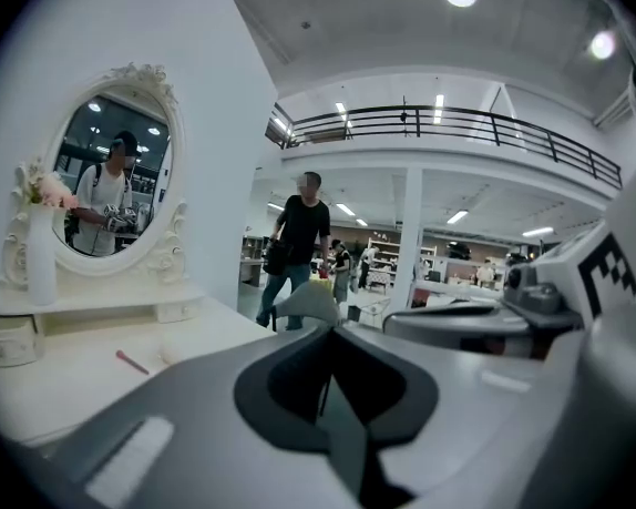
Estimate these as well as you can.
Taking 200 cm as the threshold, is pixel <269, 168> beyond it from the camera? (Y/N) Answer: Y
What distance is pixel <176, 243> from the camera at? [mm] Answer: Pixel <176, 243> sits about 546 mm away.
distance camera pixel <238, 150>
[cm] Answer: Around 73.6 cm.
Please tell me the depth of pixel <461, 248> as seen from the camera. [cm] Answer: It's about 210.2 cm away.
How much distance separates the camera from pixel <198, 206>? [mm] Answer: Its depth is about 614 mm.
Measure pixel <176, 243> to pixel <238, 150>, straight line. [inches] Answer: I'd say 21.7 in.
